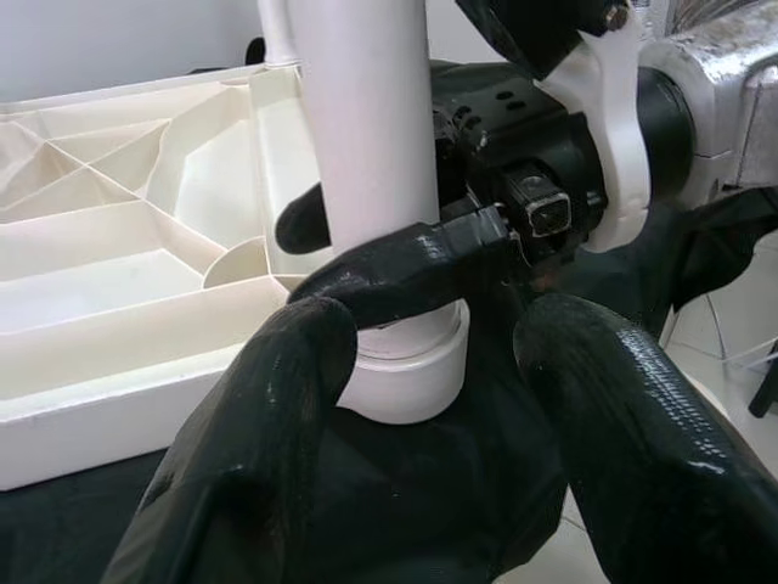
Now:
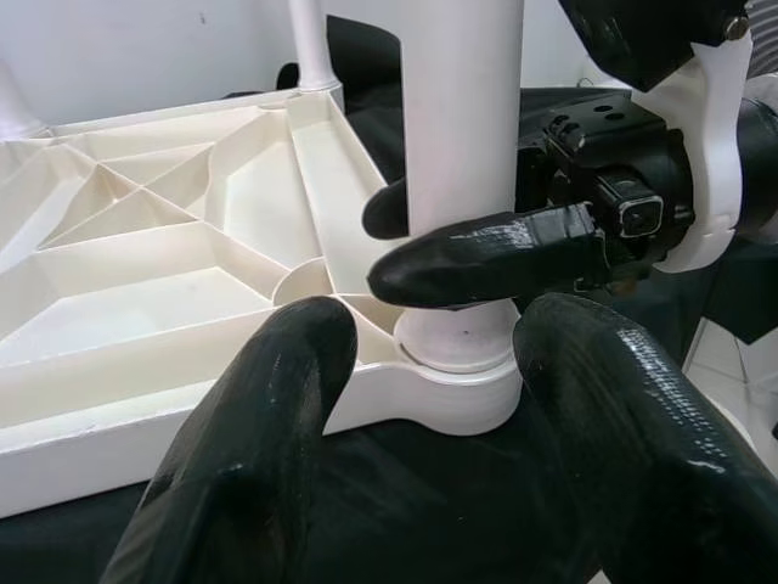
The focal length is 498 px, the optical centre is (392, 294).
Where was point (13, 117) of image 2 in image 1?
out of view
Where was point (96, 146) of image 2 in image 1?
[46, 124]
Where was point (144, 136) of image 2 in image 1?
[98, 113]
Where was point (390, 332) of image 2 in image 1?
hidden
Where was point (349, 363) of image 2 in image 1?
on the gripper
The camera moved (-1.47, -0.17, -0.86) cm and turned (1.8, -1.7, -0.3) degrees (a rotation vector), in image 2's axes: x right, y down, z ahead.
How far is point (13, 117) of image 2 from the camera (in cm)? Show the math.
In image 1: out of view, so can't triangulate
Estimated depth ≈ 41.8 cm
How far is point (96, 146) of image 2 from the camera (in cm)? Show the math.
In image 1: (46, 124)
Lens distortion: small
Without the rotation = (46, 124) rotated by (-1.8, 1.7, 0.3) degrees = (72, 143)
Parallax in x = 72 - 96 = -24 px
Pixels from centre = 72 - 392 = -320 px
Depth = (focal length × move right - pixels from centre × move ahead) / parallax = (498 × (-1.47) - (-320) × (-0.86)) / (-24) = (-732.06 - 275.2) / (-24) = -1007.26 / (-24) = 42.0 cm
